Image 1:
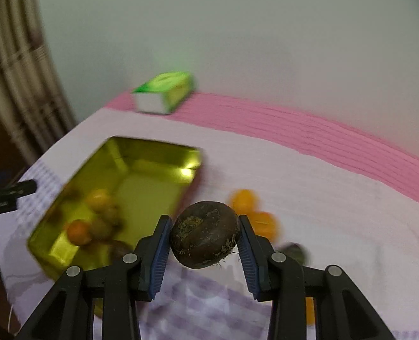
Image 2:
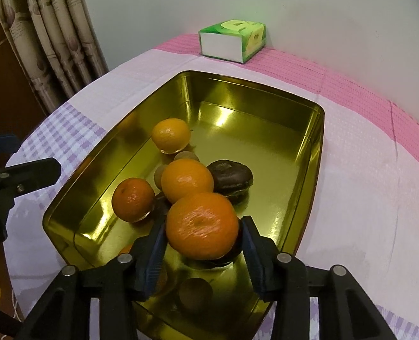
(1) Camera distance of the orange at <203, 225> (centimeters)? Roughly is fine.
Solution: The depth is 10cm.
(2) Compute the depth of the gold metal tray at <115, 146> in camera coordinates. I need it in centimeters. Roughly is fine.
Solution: Approximately 17cm.
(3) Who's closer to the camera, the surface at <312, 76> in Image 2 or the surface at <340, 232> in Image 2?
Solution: I'd say the surface at <340, 232> in Image 2.
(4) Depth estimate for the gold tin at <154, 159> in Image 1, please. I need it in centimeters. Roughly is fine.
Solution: The gold tin at <154, 159> in Image 1 sits about 29cm away.
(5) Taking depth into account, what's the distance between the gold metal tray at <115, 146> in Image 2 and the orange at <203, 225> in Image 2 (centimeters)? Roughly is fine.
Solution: Best guess: 13cm.
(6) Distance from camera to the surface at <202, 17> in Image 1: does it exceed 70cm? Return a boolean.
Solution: false
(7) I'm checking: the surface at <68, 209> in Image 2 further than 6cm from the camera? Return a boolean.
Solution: true
